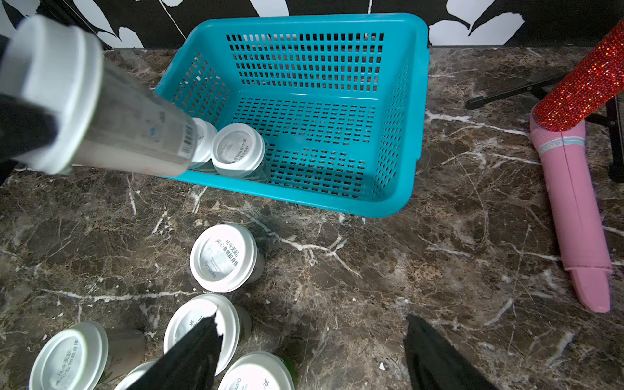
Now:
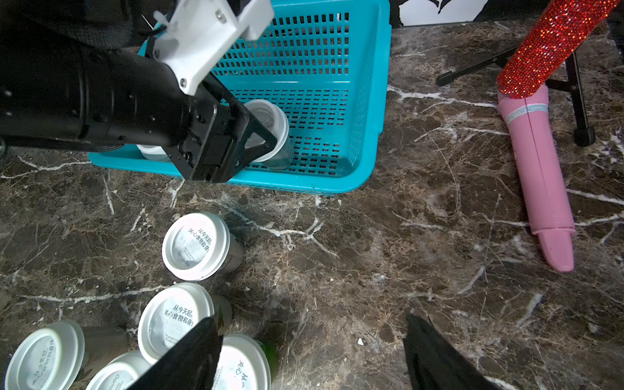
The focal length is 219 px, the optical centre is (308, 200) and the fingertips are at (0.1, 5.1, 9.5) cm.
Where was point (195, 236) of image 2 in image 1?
[222, 247]
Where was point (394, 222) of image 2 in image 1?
[419, 245]
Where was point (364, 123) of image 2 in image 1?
[399, 148]
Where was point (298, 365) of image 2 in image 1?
[317, 384]
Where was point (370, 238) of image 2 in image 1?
[394, 260]
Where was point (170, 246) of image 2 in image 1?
[198, 256]
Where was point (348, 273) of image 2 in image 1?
[371, 294]
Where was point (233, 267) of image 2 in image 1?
[255, 279]
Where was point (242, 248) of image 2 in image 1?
[264, 260]
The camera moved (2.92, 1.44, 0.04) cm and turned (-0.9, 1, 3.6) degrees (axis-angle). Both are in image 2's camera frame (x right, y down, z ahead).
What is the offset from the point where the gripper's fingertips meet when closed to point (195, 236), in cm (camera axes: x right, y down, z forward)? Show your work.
Match in image 1: (222, 247)
Lens distortion: small
With the camera's turn undone = (222, 247) rotated by (0.9, -1, -3.6) degrees = (221, 249)
Disparity in x = 221 − 195 = 26 px
Pixels from centre = 221 − 308 = -87 px
Depth = (focal length × move right − pixels from centre × move ahead) ÷ disparity = (219 × 2.92 − (-87) × 0.04) ÷ 26 = (639.48 − (-3.48)) ÷ 26 = 642.96 ÷ 26 = 24.7 cm
Right of the camera ≈ -12.8 cm
Down from the camera ≈ 3.8 cm
Offset = (right, down, depth) − fingertips = (-12.8, 3.8, 24.7) − (0.1, 5.1, 9.5) = (-12.9, -1.3, 15.2) cm
Between the fingers? no
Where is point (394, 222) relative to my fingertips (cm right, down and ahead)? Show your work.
Match in image 1: (419, 245)
Lens distortion: small
With the camera's turn undone = (419, 245) rotated by (0.9, -1, -3.6) degrees = (416, 234)
Disparity in x = 416 − 394 = 22 px
Pixels from centre = 416 − 308 = 108 px
Depth = (focal length × move right − pixels from centre × move ahead) ÷ disparity = (219 × 2.92 − 108 × 0.04) ÷ 22 = (639.48 − 4.32) ÷ 22 = 635.16 ÷ 22 = 28.9 cm
Right of the camera ≈ 11.3 cm
Down from the camera ≈ 2.7 cm
Offset = (right, down, depth) − fingertips = (11.3, 2.7, 28.9) − (0.1, 5.1, 9.5) = (11.2, -2.4, 19.4) cm
Between the fingers? no
